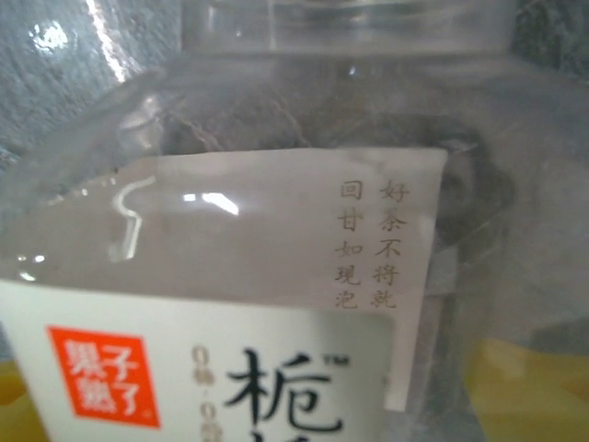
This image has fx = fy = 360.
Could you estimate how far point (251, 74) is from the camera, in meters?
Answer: Approx. 0.064 meters.
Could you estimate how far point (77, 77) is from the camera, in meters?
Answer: Approx. 0.063 meters.
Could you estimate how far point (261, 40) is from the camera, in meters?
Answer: Approx. 0.061 meters.
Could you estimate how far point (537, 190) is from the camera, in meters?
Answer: Approx. 0.074 meters.
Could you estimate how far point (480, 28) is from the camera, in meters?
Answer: Approx. 0.061 meters.
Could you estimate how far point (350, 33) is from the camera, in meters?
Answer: Approx. 0.061 meters.
